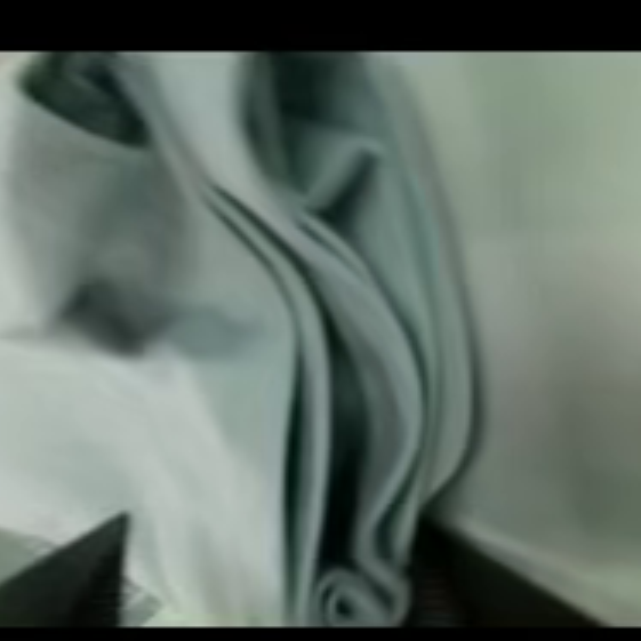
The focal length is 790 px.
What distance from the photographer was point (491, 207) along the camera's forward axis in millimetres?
130

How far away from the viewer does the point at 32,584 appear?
0.461 feet

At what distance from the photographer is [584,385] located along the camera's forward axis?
0.136 meters

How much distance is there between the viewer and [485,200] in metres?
0.130

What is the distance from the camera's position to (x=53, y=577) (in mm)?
144

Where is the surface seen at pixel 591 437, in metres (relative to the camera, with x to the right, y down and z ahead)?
(0.046, 0.020, 0.137)

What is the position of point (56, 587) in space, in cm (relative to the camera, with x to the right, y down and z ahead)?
(-4.9, 5.0, 14.0)

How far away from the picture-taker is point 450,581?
0.158m

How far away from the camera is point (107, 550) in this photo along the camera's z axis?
0.539 ft

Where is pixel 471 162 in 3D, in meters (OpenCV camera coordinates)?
(0.024, -0.025, 0.130)

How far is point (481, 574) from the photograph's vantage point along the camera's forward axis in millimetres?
152

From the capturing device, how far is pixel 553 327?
5.25 inches
